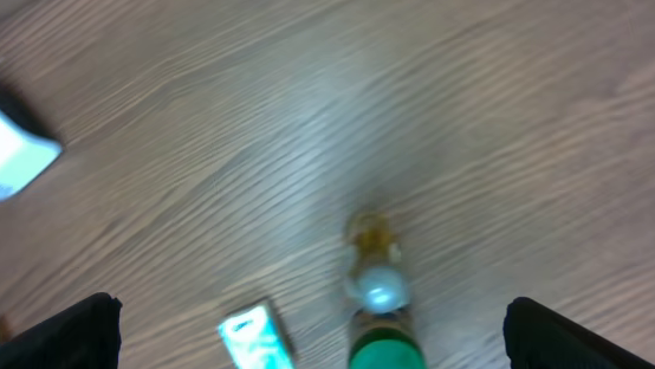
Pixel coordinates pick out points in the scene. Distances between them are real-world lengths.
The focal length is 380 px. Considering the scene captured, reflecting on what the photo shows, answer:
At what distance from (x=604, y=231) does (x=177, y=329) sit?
0.447 m

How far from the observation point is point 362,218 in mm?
389

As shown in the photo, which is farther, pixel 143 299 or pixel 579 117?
pixel 143 299

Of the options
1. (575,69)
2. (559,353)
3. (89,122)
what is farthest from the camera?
(89,122)

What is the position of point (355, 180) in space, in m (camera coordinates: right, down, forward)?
(0.028, -0.004, 0.392)

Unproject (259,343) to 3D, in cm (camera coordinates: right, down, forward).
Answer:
(-6.7, 15.5, 37.6)

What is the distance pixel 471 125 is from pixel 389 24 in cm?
13.2

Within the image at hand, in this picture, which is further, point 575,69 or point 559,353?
point 575,69

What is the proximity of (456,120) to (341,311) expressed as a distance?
0.227 m

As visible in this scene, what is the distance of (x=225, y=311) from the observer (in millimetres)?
403

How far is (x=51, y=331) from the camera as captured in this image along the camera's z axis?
71 mm

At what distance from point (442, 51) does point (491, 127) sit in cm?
9.0

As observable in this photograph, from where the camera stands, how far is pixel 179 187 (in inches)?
15.79

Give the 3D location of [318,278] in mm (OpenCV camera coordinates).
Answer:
(-9, 96, 397)

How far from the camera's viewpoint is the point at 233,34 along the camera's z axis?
393 millimetres

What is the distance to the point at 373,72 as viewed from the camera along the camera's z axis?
0.387 meters

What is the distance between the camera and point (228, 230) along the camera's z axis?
400 millimetres

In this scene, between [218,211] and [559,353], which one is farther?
[218,211]

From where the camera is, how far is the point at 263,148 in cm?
39.5

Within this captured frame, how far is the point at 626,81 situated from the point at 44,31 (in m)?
0.604

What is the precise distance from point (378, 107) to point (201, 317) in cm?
28.7

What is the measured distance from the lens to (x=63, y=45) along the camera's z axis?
1.319 ft

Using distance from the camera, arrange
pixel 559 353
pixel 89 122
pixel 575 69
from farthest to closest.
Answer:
pixel 89 122 → pixel 575 69 → pixel 559 353
